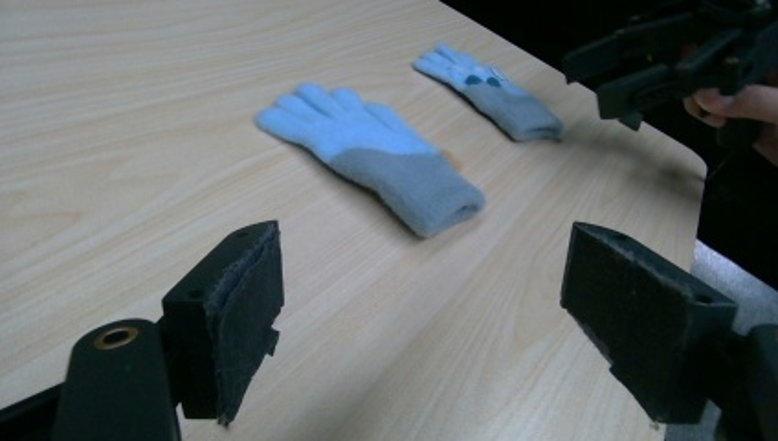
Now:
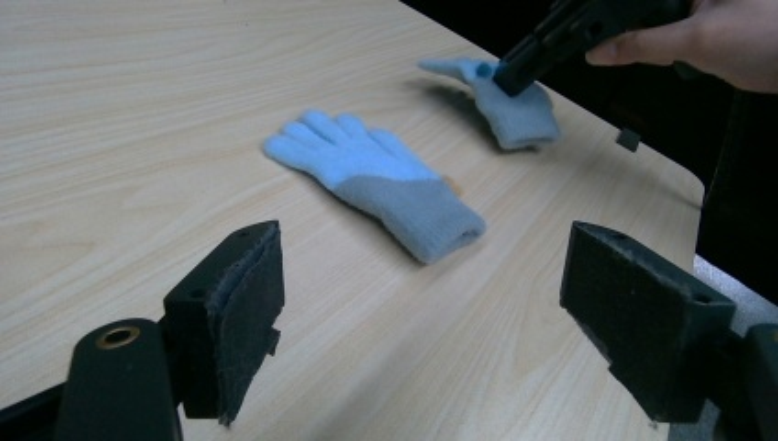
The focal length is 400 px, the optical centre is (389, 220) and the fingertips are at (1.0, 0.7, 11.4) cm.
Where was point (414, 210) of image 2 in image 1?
[412, 183]
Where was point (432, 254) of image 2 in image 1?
[430, 227]
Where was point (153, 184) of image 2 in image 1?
[142, 155]
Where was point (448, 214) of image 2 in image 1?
[447, 187]
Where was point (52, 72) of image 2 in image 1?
[35, 40]
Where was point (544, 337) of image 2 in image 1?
[544, 311]
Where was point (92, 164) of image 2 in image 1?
[78, 134]
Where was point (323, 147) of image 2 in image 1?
[319, 120]
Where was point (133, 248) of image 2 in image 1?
[121, 219]
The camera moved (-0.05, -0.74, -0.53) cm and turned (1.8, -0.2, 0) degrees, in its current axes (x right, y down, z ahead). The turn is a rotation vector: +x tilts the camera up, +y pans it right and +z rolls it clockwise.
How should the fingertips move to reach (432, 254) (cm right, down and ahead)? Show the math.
Same point in image 1: (430, 227)
Lens distortion: small
Without the rotation = (430, 227) rotated by (-1.8, 0.2, 0) degrees = (431, 240)
Disparity in y = 240 - 254 = -14 px
Pixels from centre = 240 - 220 = 20 px
Depth = (focal length · move down - pixels from centre · move ahead) / disparity = (400 · (-0.74) - 20 · (-0.53)) / (-14) = (-296 - (-10.6)) / (-14) = -285.4 / (-14) = 20.4 cm
Right of the camera = (x - centre x) · depth / focal length = (432 - 389) · 20.4 / 400 = 2.2 cm
Down from the camera = (y - centre y) · depth / focal length = (254 - 220) · 20.4 / 400 = 1.7 cm
From the fingertips = (right, down, depth) - fingertips = (2.2, 1.7, 20.4) - (1.0, 0.7, 11.4) = (1.2, 1.0, 9.0) cm
Would closing now pinch that exact spot? no
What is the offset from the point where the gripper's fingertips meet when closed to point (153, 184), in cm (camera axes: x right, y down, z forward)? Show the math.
Same point in image 1: (142, 155)
Lens distortion: small
Without the rotation = (142, 155) rotated by (-1.8, 0.2, 0) degrees = (145, 168)
Disparity in y = 168 - 184 = -16 px
Pixels from centre = 168 - 220 = -52 px
Depth = (focal length · move down - pixels from centre · move ahead) / disparity = (400 · (-0.74) - (-52) · (-0.53)) / (-16) = (-296 - 27.56) / (-16) = -323.56 / (-16) = 20.2 cm
Right of the camera = (x - centre x) · depth / focal length = (153 - 389) · 20.2 / 400 = -11.9 cm
Down from the camera = (y - centre y) · depth / focal length = (184 - 220) · 20.2 / 400 = -1.8 cm
From the fingertips = (right, down, depth) - fingertips = (-11.9, -1.8, 20.2) - (1.0, 0.7, 11.4) = (-12.9, -2.5, 8.8) cm
Would closing now pinch that exact spot? no
